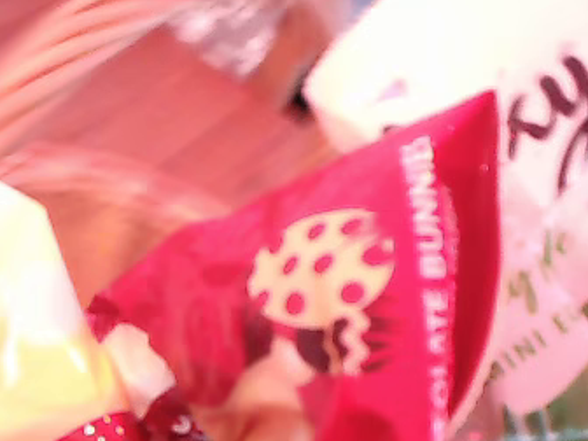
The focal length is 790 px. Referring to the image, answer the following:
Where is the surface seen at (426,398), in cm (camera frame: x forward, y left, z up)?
(8.1, -1.4, -1.8)

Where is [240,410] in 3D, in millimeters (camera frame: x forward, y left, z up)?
(93, 6, -23)

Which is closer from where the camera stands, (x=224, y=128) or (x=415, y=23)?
(x=415, y=23)

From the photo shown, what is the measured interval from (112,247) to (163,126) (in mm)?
216

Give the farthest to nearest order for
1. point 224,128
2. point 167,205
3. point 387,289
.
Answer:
point 224,128 → point 167,205 → point 387,289

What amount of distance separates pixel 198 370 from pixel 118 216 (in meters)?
0.25

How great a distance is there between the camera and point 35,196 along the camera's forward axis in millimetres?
330

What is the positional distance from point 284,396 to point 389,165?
30 millimetres

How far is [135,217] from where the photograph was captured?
33.9 centimetres

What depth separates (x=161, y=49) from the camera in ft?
2.02

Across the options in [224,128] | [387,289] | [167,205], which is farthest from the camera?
[224,128]

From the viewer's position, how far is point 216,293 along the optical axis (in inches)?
4.01

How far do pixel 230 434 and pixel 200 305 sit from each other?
0.02m

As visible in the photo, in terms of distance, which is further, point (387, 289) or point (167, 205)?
point (167, 205)

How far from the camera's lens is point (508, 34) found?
13.4 cm

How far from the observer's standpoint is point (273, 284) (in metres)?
0.10

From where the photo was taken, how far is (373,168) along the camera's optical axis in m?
0.10

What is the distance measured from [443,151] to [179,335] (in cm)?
4.1

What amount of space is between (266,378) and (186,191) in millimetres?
435

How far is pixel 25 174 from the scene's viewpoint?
323 millimetres

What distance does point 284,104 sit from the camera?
24.67 inches

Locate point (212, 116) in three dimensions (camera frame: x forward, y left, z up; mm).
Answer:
(584, 59, 75)
